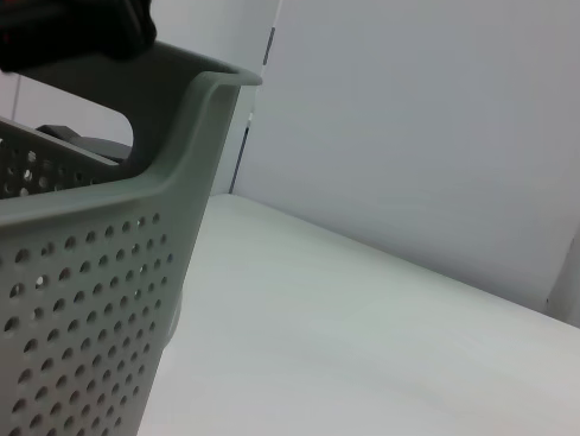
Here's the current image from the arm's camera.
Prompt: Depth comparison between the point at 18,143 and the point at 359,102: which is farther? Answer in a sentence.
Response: Of the point at 18,143 and the point at 359,102, the more remote from the camera is the point at 359,102.

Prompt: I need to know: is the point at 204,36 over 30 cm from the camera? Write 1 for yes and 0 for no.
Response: 1

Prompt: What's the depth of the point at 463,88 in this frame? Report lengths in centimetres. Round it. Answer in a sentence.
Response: The point at 463,88 appears at a camera distance of 81 cm.

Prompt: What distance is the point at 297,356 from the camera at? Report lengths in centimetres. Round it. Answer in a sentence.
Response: The camera is separated from the point at 297,356 by 50 cm.

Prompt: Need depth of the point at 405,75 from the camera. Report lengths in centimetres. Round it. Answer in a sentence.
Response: The estimated depth of the point at 405,75 from the camera is 82 cm.

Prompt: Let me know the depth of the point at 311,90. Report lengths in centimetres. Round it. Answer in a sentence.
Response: Measured from the camera, the point at 311,90 is 85 cm away.

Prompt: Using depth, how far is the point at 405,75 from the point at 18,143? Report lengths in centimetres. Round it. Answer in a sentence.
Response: The distance from the point at 405,75 to the point at 18,143 is 54 cm.

